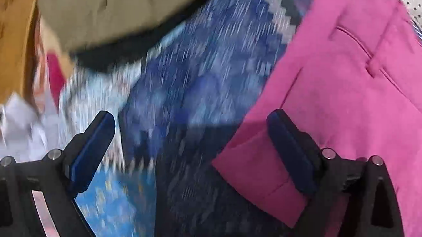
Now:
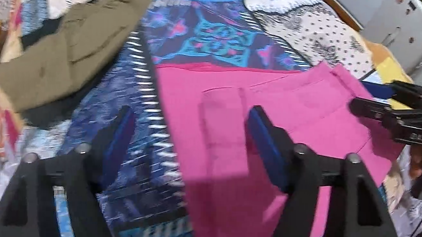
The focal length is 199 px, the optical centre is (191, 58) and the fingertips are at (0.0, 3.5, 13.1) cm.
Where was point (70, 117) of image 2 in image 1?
[141, 63]
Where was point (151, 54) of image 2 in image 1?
out of view
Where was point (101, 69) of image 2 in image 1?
[195, 0]
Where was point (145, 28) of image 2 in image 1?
out of view
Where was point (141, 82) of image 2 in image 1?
[276, 13]
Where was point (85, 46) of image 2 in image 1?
out of view
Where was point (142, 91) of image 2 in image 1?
[279, 25]
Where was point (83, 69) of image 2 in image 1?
out of view
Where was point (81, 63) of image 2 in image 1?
out of view
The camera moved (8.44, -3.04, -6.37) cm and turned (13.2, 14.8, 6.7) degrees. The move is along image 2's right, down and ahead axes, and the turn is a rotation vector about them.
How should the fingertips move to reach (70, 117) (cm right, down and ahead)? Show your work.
Same point in image 1: (141, 63)
Lens distortion: too large to triangulate
Depth: about 28.3 cm
Right of the camera: about -20.8 cm
Down from the camera: about 10.3 cm
From the fingertips = (right, down, depth) - fingertips = (-20.8, 10.3, 28.3) - (0.0, 3.5, 13.1) = (-20.8, 6.8, 15.2) cm
Would closing now pinch that exact spot? no
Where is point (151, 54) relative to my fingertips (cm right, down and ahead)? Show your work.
Same point in image 1: out of view, so can't triangulate
Depth: about 25.1 cm
Right of the camera = (x - centre x) * depth / focal length = (151 - 191) * 25.1 / 199 = -5.0 cm
Down from the camera = (y - centre y) * depth / focal length = (54 - 58) * 25.1 / 199 = -0.5 cm
From the fingertips = (right, down, depth) - fingertips = (-5.0, -0.5, 25.1) - (0.0, 3.5, 13.1) = (-5.0, -4.0, 12.0) cm
Would closing now pinch that exact spot? no
